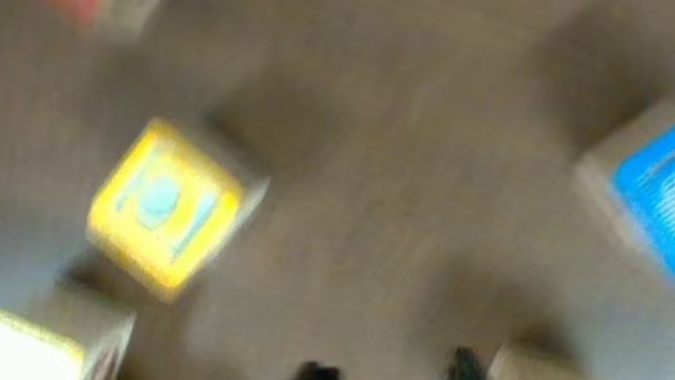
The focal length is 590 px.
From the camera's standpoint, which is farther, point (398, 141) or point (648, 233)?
point (398, 141)

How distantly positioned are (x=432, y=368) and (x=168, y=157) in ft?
0.324

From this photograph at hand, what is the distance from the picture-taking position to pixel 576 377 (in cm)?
16.7

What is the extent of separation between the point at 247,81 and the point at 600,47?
10.1 cm

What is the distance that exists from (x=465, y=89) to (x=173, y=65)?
0.086 meters

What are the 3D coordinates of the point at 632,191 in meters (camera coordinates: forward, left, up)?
(0.133, -0.069, 0.000)

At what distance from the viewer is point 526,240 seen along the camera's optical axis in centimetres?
16.8

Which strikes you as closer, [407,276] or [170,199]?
[170,199]

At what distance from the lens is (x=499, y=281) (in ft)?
0.560

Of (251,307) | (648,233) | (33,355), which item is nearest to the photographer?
(648,233)

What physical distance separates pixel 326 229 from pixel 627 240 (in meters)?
0.087

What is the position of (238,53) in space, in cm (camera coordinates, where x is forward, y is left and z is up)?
(17.2, 2.9, 4.0)

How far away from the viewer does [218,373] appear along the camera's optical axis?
0.186 meters

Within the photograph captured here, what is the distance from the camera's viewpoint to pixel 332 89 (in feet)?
0.558

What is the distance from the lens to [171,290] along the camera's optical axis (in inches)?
7.26

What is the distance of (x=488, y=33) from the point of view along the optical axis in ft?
0.532

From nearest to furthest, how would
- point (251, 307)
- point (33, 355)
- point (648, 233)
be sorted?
point (648, 233)
point (33, 355)
point (251, 307)

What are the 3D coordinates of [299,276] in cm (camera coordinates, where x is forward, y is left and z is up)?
(17.9, 1.1, -2.6)

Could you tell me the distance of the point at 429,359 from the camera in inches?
6.95

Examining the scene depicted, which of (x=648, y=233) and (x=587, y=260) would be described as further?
(x=587, y=260)

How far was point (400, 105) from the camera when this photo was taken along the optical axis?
0.168 metres

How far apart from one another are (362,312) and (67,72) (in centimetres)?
11.5

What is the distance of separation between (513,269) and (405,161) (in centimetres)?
4.5
